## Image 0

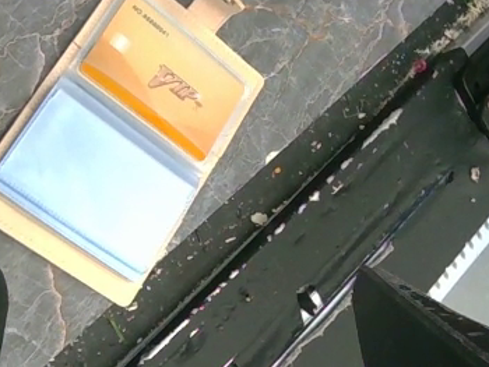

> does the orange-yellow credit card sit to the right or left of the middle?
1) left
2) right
1
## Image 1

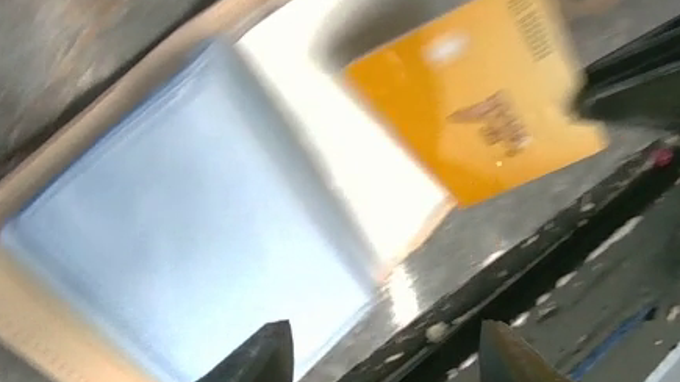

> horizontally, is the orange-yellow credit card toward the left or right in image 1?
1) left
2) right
2
